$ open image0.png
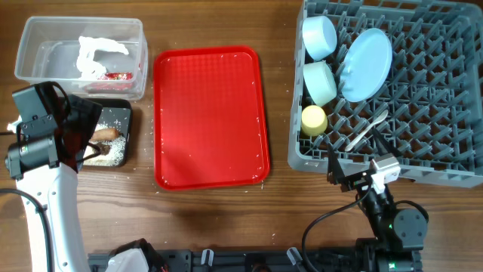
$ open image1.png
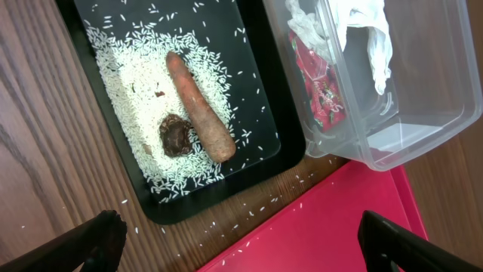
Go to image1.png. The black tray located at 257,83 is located 0.230 m from the end effector's fingertips.
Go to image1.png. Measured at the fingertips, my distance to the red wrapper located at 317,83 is 0.259 m.
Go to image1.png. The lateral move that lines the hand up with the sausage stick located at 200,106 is 0.042 m left.
